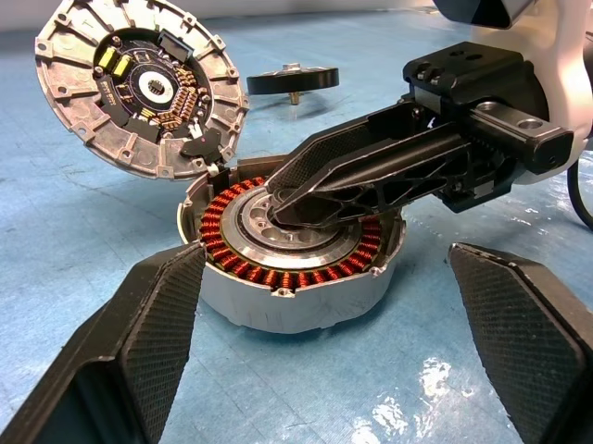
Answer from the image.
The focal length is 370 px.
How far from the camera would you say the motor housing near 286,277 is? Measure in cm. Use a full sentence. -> From the lens, the motor housing near 286,277 is about 13.5 cm away.
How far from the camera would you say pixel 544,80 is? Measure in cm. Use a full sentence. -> From the lens, pixel 544,80 is about 13.0 cm away.
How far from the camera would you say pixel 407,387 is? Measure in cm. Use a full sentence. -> From the lens, pixel 407,387 is about 13.1 cm away.
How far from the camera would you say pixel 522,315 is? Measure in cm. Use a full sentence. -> From the lens, pixel 522,315 is about 7.2 cm away.
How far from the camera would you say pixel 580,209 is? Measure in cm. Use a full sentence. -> From the lens, pixel 580,209 is about 21.5 cm away.
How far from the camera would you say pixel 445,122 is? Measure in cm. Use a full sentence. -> From the lens, pixel 445,122 is about 13.9 cm away.
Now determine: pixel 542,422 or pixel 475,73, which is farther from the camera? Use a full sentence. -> Depth comparison of pixel 542,422 and pixel 475,73: the farther is pixel 475,73.
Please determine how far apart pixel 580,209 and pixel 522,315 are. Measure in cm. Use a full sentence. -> A straight line from pixel 580,209 to pixel 522,315 would be 19.3 cm long.
